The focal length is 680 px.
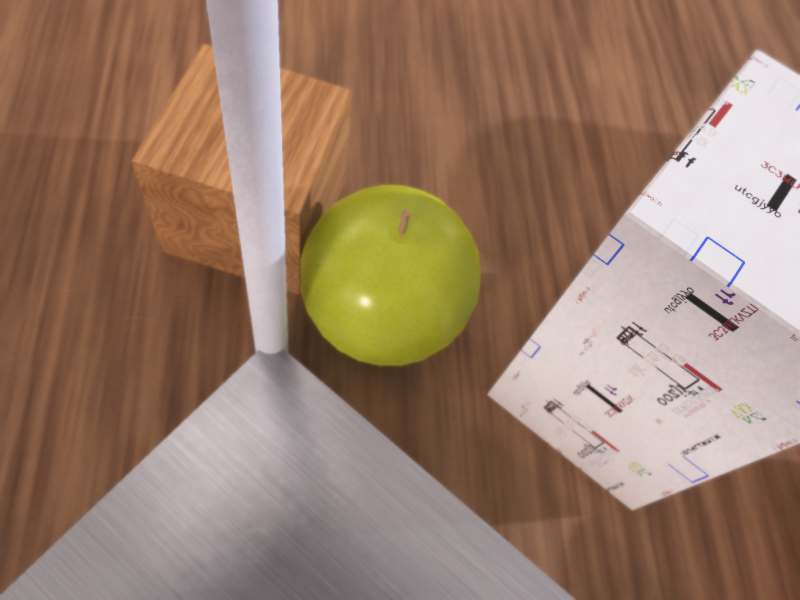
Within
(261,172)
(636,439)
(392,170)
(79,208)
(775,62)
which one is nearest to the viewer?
(261,172)

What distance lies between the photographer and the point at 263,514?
0.691 feet

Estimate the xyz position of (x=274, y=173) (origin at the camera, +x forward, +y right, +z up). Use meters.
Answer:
(0.148, -0.027, 0.028)

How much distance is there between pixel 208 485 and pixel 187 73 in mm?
138

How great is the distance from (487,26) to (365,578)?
27.0cm

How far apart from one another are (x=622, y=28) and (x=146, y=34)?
0.24 metres

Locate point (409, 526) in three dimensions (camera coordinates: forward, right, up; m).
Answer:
(0.215, 0.003, -0.072)

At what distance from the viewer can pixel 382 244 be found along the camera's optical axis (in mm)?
211

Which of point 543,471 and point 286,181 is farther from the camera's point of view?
point 543,471

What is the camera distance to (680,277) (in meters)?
0.15

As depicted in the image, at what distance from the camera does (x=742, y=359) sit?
0.506ft

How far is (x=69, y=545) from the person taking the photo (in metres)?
0.20

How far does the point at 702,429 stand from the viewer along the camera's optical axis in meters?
0.18

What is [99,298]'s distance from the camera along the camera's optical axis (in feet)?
0.82

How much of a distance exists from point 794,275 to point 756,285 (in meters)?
0.01

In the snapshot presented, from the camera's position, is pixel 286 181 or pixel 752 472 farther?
pixel 752 472

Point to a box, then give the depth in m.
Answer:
(683, 311), 0.156 m

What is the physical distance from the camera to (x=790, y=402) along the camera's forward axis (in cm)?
15.4
